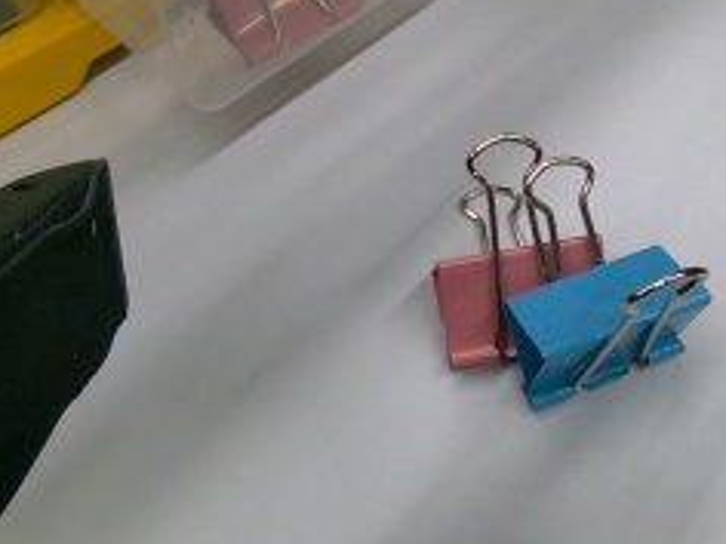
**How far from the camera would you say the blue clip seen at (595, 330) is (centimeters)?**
14.6 centimeters

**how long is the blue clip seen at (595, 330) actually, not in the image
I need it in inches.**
1.7 inches

